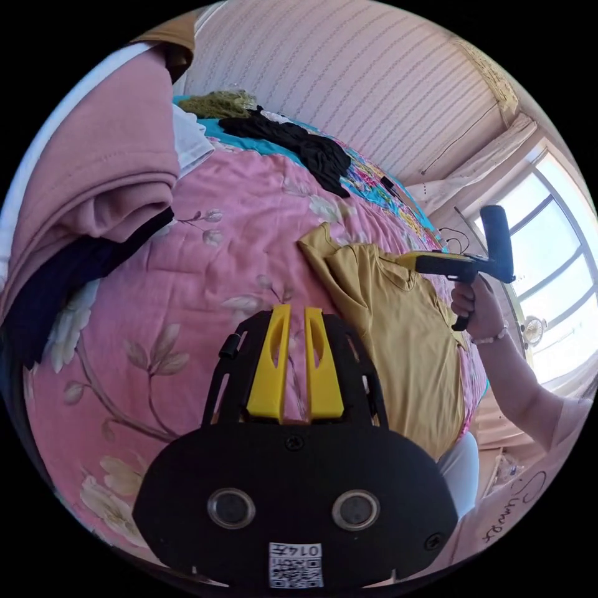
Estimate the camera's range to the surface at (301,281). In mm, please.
approx. 228 mm
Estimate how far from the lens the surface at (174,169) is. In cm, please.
approx. 7.7 cm
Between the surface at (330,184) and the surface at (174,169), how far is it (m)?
approx. 0.448 m
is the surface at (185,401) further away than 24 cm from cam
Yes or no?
no
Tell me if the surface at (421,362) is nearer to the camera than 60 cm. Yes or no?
yes
